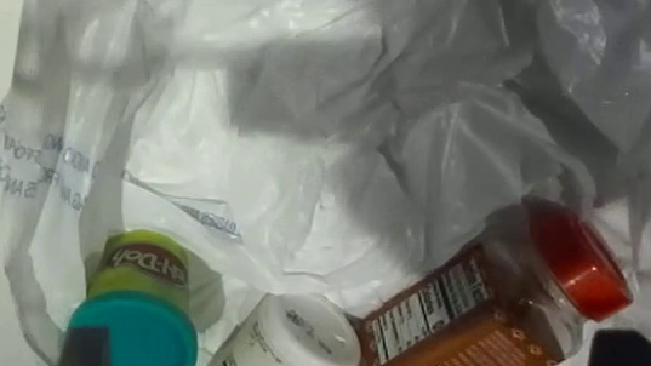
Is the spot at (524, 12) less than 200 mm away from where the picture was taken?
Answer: Nope.
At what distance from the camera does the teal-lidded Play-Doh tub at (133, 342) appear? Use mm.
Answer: 327
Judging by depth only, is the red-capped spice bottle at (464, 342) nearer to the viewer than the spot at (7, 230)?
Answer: Nope.
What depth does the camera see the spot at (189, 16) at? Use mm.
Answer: 306
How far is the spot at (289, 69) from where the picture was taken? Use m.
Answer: 0.325
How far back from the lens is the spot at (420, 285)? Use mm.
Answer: 378
